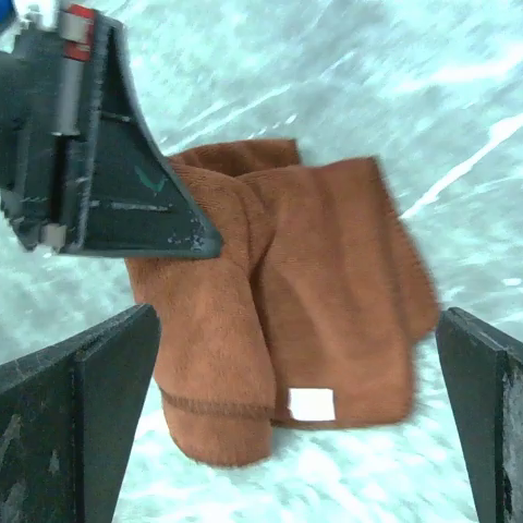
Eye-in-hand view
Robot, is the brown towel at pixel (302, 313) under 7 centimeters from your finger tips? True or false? false
